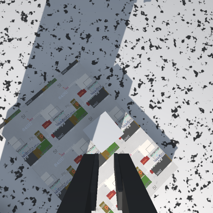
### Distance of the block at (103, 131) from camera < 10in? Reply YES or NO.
YES

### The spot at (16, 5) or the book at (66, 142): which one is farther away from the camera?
the spot at (16, 5)

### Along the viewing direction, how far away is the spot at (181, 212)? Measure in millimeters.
roughly 237mm

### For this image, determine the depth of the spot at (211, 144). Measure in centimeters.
roughly 25cm

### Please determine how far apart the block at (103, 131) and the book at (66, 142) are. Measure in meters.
roughly 0.06m

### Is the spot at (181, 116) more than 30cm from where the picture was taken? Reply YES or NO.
NO

